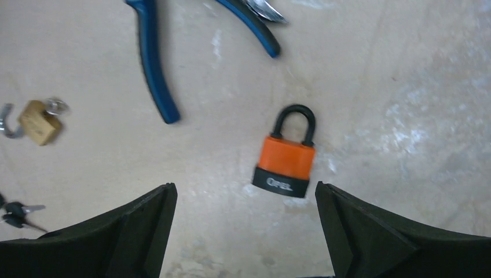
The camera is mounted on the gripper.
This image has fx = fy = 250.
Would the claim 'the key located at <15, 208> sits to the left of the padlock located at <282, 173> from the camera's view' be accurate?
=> yes
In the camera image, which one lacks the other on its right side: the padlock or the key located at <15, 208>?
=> the padlock
